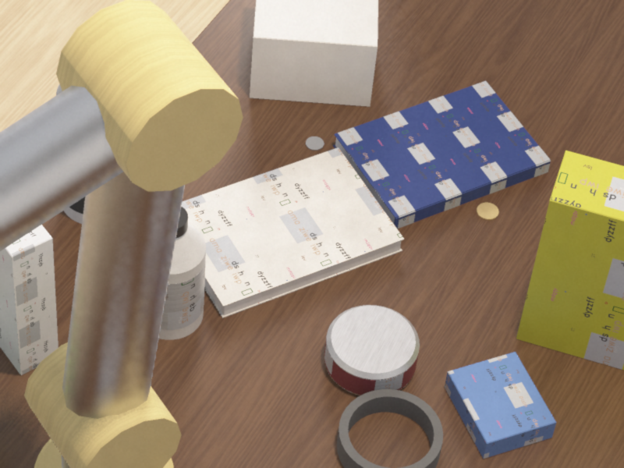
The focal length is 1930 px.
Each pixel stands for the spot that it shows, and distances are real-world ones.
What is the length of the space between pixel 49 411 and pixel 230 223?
363 millimetres

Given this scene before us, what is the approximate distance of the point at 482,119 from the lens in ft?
6.457

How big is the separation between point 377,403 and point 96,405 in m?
0.314

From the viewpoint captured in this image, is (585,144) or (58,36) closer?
(585,144)

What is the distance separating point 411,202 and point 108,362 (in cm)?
49.9

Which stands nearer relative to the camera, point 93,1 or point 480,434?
point 480,434

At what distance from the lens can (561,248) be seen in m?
1.699

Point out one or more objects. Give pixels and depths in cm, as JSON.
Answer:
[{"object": "can", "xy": [371, 349], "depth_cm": 174.5}, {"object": "book", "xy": [288, 231], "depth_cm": 185.2}]

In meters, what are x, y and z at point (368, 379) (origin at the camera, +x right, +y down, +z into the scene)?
(0.051, 0.130, 1.729)

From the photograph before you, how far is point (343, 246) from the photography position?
6.053 ft

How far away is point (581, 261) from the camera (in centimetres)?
170.4

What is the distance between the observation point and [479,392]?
1.734 m

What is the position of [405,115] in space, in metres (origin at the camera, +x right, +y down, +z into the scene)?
(0.095, -0.121, 1.965)

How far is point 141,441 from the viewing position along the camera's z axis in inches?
60.71

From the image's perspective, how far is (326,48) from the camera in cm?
193.3

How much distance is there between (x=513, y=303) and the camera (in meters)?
1.836

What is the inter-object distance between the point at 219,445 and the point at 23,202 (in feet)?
1.527

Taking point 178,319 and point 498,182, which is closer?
point 178,319
